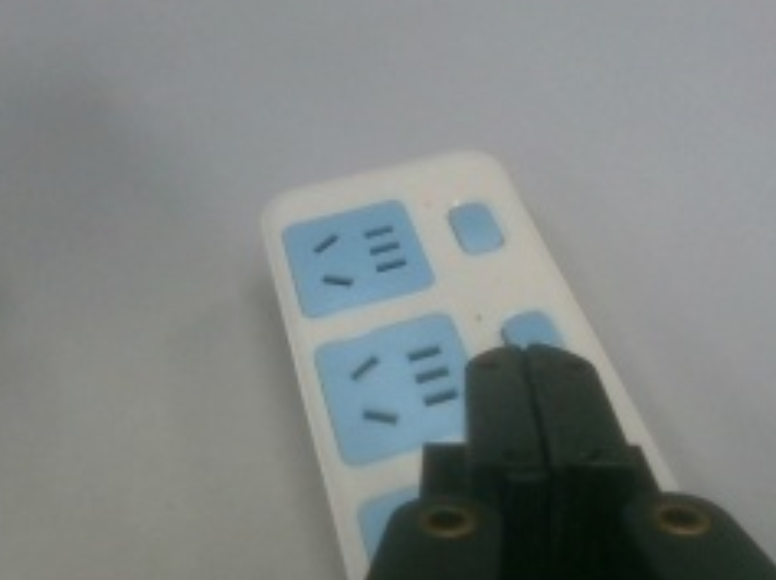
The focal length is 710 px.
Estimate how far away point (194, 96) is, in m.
0.269
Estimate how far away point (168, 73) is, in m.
0.278
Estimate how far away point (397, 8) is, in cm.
30.1
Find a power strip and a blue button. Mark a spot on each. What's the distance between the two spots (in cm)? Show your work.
Power strip: pixel (420, 283), depth ~ 18.1 cm
Blue button: pixel (473, 217), depth ~ 19.5 cm
Gap in the image plane ~ 2.4 cm
Depth gap = 19.5 - 18.1 = 1.4 cm
Total distance = sqrt(gap in the image plane**2 + depth gap**2) = sqrt(2.4**2 + 1.4**2) = 2.8 cm
